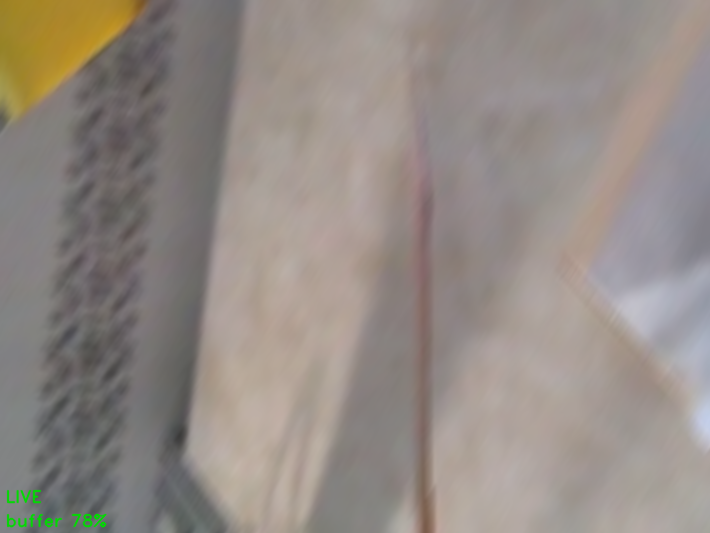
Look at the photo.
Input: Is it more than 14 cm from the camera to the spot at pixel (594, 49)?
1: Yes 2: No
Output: 1
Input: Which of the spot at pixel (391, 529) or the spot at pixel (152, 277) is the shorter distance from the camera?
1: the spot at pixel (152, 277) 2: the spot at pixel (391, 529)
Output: 2
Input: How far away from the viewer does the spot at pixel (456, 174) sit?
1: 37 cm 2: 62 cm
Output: 1
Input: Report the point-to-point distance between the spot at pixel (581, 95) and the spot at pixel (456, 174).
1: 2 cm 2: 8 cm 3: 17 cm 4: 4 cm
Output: 2
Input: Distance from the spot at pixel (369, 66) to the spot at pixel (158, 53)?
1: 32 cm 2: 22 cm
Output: 1
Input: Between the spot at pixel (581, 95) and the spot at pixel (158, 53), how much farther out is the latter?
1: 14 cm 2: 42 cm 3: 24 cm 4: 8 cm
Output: 2
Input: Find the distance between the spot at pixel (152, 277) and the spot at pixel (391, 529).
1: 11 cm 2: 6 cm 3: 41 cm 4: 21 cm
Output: 3
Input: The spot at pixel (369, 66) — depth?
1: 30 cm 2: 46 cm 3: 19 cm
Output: 2
